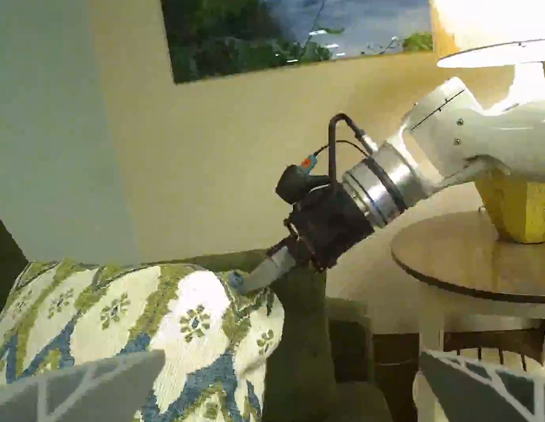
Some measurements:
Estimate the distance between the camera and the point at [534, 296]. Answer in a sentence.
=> By my estimate, the point at [534, 296] is 67 cm from the camera.
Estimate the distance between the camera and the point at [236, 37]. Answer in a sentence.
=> By my estimate, the point at [236, 37] is 145 cm from the camera.
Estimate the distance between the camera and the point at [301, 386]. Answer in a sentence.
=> By my estimate, the point at [301, 386] is 49 cm from the camera.
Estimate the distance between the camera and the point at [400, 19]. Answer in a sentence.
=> By my estimate, the point at [400, 19] is 131 cm from the camera.
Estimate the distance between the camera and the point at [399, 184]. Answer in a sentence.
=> By my estimate, the point at [399, 184] is 40 cm from the camera.
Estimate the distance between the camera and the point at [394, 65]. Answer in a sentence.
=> By my estimate, the point at [394, 65] is 136 cm from the camera.
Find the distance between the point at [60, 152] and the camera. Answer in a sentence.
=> From the viewpoint of this photo, the point at [60, 152] is 136 cm away.
